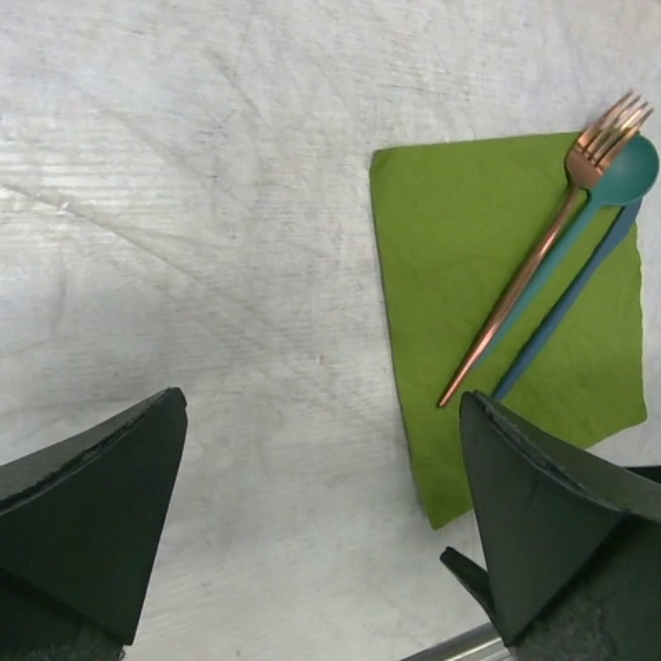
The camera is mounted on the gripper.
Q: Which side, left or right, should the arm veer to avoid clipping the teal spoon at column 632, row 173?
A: left
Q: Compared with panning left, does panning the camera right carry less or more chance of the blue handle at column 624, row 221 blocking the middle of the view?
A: more
